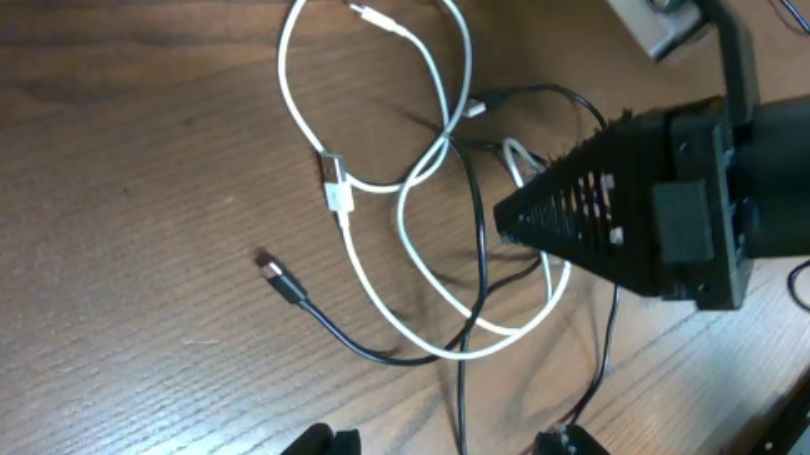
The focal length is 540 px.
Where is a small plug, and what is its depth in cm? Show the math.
Position in the image: (279, 277)
Edges: (258, 253), (300, 302)
Span in the image = √((300 - 258)² + (302 - 253)²) = 65 px
True span ≈ 2.9 cm
Distance = focal length · true span / span in the image = 540 · 2.9 / 65 = 24.1 cm
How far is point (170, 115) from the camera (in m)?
0.220
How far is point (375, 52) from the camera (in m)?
0.271
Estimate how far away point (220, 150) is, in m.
0.231
